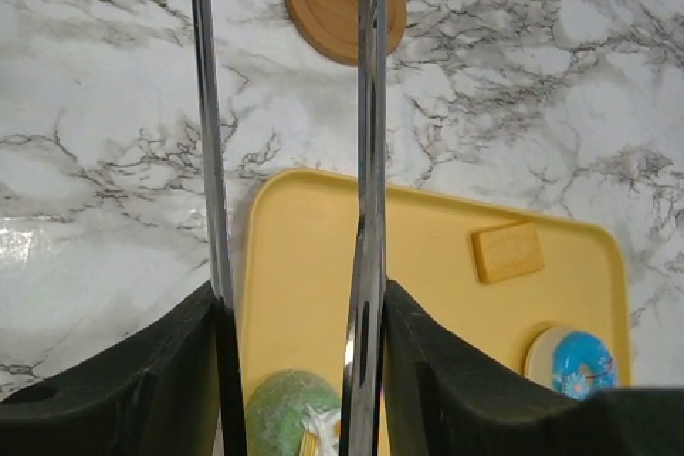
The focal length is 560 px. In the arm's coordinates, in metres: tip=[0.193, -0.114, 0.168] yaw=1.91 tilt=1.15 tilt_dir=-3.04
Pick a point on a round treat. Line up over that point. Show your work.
Round treat: at (274, 414)
Where the gripper would land: (177, 318)
Error right in the image ~ 0.045 m
Error up in the image ~ -0.047 m
Image right, in the arm's axes = (cos(yaw), sin(yaw)) = (cos(1.91), sin(1.91)) = (-0.333, 0.943)
Image up, in the arm's axes = (-sin(yaw), cos(yaw)) = (-0.943, -0.333)
Move = error right * image right + error up * image up = 0.045 * (-0.333, 0.943) + (-0.047) * (-0.943, -0.333) = (0.029, 0.058) m
Goal = tip + move = (0.193, -0.114) + (0.029, 0.058) = (0.222, -0.056) m
Distance to move = sqrt(0.029**2 + 0.058**2) = 0.065 m
Lined up already (within 0.02 m)? 0.065 >= 0.02, so no
